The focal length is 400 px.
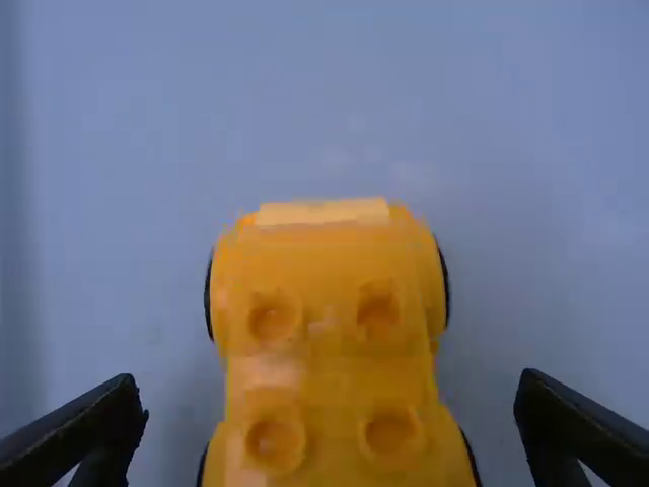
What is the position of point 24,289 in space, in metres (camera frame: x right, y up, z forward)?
(-0.101, -0.014, 0.133)

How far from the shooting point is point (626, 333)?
12.5 centimetres

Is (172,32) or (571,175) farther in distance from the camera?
(172,32)

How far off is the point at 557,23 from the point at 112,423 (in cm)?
21.9

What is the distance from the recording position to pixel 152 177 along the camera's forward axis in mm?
148

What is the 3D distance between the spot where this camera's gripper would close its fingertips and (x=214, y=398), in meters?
0.04

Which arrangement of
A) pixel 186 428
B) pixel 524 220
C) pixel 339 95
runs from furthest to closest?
pixel 339 95
pixel 524 220
pixel 186 428

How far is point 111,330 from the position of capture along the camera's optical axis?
12.7 centimetres

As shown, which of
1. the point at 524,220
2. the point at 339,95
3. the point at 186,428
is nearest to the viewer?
the point at 186,428

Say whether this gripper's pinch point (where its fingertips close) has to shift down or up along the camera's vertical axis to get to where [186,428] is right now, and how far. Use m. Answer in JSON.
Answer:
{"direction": "down", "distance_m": 0.019}

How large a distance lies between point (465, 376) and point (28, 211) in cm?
16.1

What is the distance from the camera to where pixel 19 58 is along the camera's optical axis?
0.554ft

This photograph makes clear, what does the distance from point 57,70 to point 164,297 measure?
116 millimetres

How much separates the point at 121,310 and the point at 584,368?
148mm

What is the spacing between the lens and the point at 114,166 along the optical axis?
0.15 m

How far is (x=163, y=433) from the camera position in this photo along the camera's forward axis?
0.384 feet

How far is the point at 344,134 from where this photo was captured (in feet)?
0.51

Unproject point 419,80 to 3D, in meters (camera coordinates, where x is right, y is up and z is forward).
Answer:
(0.039, 0.069, 0.164)

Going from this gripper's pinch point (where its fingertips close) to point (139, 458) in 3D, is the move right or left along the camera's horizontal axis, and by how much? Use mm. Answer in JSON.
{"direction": "left", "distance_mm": 55}

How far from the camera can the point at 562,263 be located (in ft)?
0.44

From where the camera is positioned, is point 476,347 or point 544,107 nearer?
point 476,347

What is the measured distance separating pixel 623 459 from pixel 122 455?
0.314 feet

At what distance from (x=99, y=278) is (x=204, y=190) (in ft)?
0.15

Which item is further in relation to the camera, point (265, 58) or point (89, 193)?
point (265, 58)

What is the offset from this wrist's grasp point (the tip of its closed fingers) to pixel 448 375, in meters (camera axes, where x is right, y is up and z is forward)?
(0.037, -0.004, 0.026)

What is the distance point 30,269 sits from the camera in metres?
0.14

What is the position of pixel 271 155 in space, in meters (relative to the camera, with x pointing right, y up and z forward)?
(-0.021, 0.035, 0.151)
